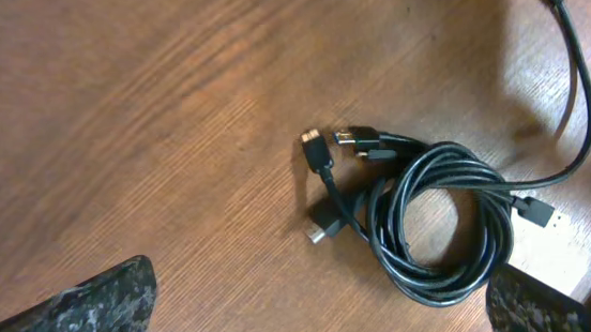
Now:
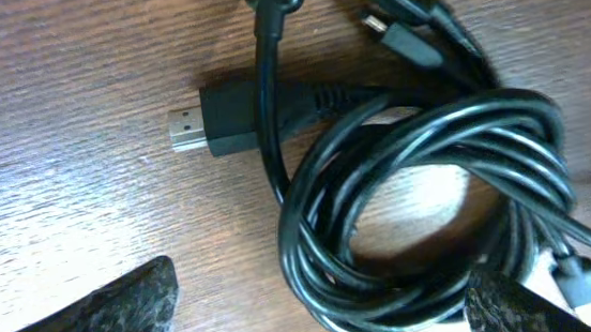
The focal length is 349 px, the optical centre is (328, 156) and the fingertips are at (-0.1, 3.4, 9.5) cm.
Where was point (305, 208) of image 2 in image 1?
[378, 237]
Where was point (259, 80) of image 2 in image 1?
[333, 196]
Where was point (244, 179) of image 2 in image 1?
[344, 252]
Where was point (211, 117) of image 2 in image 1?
[320, 221]
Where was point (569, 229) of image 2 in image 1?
[508, 188]
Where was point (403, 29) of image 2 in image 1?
[374, 150]
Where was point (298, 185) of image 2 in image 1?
[369, 227]
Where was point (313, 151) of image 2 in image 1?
[368, 212]
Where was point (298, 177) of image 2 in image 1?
[367, 224]
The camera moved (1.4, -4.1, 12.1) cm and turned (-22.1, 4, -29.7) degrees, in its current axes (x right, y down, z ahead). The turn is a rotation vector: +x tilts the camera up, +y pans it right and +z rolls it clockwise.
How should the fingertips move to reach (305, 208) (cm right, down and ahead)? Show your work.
In image 1: (378, 237)
Lens distortion: small
Corrected for the turn = (378, 237) rotated by (22.1, -4, 29.7) degrees = (342, 114)
Parallax in y = 114 - 208 = -94 px
Pixels from centre = 114 - 156 = -42 px
Depth = (focal length · move down - pixels from centre · move ahead) / parallax = (349 · (-4.1) - (-42) · 12.1) / (-94) = (-1430.9 - (-508.2)) / (-94) = -922.7 / (-94) = 9.8 cm
Right of the camera = (x - centre x) · depth / focal length = (305 - 328) · 9.8 / 349 = -0.6 cm
Down from the camera = (y - centre y) · depth / focal length = (208 - 156) · 9.8 / 349 = 1.5 cm
Offset = (right, down, depth) - fingertips = (-0.6, 1.5, 9.8) - (-0.1, 3.4, 9.5) = (-0.5, -1.9, 0.3) cm
Between the fingers? maybe
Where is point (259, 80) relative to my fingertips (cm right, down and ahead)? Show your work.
In image 1: (333, 196)
Lens distortion: small
Corrected for the turn = (333, 196) rotated by (22.1, -4, 29.7) degrees = (323, 56)
Parallax in x = 323 - 259 = 64 px
Pixels from centre = 323 - 328 = -5 px
Depth = (focal length · move right - pixels from centre · move ahead) / parallax = (349 · 1.4 - (-5) · 12.1) / 64 = (488.6 - (-60.5)) / 64 = 549.1 / 64 = 8.6 cm
Right of the camera = (x - centre x) · depth / focal length = (259 - 328) · 8.6 / 349 = -1.7 cm
Down from the camera = (y - centre y) · depth / focal length = (80 - 156) · 8.6 / 349 = -1.9 cm
Offset = (right, down, depth) - fingertips = (-1.7, -1.9, 8.6) - (-0.1, 3.4, 9.5) = (-1.6, -5.3, -0.9) cm
Between the fingers? no
